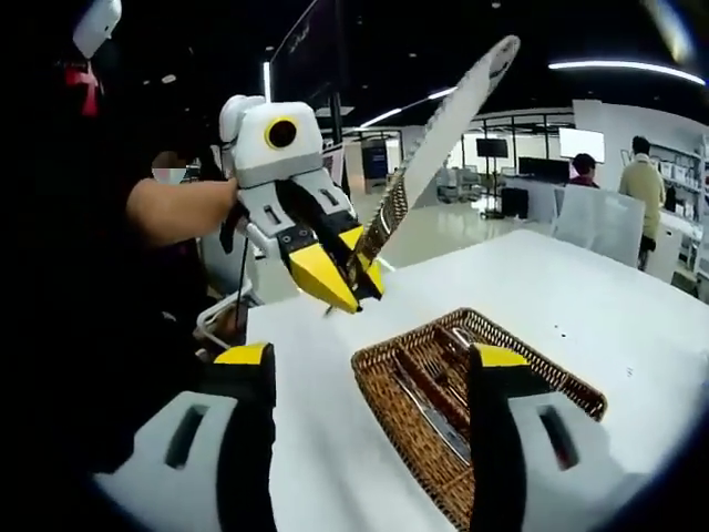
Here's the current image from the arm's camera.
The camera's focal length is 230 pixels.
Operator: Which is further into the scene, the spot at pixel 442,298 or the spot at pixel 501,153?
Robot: The spot at pixel 501,153.
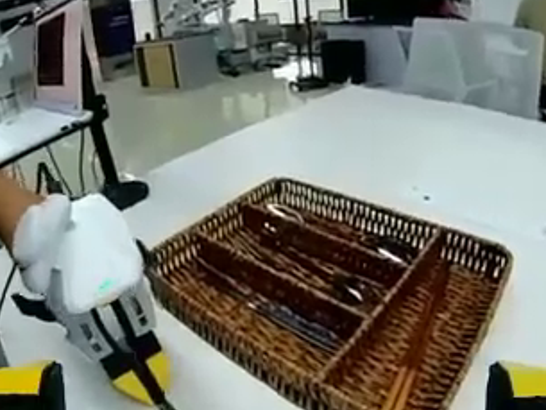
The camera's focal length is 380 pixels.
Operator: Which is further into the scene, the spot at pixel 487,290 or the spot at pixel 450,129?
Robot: The spot at pixel 450,129.
